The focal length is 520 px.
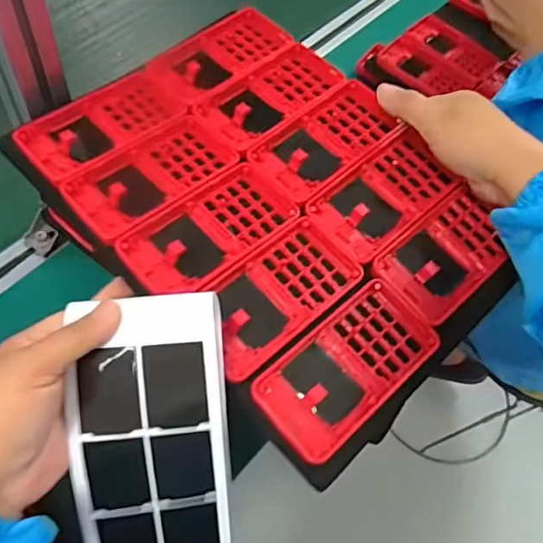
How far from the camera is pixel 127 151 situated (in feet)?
1.264

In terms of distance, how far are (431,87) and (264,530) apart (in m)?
0.785

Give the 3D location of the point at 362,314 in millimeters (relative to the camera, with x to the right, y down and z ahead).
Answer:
(62, 30, 361)

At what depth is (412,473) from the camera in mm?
1207

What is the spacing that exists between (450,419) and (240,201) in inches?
42.01

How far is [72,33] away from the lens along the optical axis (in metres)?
0.853

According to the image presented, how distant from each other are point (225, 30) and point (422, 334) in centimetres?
32.0

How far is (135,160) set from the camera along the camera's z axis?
388 mm

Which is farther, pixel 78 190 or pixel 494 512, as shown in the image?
pixel 494 512

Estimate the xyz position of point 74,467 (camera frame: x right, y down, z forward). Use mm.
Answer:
(-108, 108, 276)

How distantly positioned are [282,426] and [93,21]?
2.729 ft

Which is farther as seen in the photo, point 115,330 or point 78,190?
point 78,190

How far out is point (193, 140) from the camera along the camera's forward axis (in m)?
0.411

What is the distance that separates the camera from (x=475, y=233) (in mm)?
399

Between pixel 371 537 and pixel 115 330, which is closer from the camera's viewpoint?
pixel 115 330

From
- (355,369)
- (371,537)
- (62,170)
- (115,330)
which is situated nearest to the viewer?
(115,330)

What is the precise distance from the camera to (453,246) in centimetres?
39.0

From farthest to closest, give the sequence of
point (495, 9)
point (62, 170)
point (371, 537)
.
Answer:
1. point (371, 537)
2. point (495, 9)
3. point (62, 170)

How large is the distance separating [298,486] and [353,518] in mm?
110

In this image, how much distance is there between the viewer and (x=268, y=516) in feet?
3.094

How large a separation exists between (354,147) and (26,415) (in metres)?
0.302

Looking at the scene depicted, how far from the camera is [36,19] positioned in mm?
357

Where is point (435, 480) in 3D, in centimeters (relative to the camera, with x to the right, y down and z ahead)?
(37.5, 47.9, 120.1)
